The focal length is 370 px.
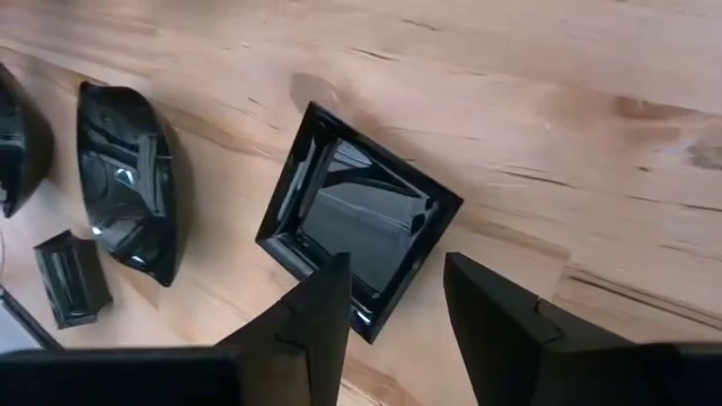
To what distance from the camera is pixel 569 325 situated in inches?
2.48

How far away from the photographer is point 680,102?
9.1 centimetres

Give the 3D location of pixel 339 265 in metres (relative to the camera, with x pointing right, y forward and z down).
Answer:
(-0.007, 0.094, 0.016)

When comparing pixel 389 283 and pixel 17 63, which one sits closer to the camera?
pixel 389 283

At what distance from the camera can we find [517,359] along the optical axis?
0.212ft

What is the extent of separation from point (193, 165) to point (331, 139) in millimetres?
93

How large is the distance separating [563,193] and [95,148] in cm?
21.1

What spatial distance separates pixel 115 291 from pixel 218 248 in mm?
122

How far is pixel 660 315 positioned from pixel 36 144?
0.344m

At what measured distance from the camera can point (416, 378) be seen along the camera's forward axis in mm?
142

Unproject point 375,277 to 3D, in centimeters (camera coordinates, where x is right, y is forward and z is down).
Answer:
(0.3, 13.5, 2.8)

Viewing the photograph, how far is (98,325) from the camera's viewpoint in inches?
10.82

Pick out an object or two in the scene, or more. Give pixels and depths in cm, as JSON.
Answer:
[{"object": "square plate", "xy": [360, 230], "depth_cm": 13.6}]

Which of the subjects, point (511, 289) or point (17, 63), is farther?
point (17, 63)

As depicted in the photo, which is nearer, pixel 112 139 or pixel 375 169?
pixel 375 169

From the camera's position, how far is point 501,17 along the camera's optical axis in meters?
0.108

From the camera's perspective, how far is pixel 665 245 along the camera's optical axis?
3.81 inches

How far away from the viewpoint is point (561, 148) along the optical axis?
105mm
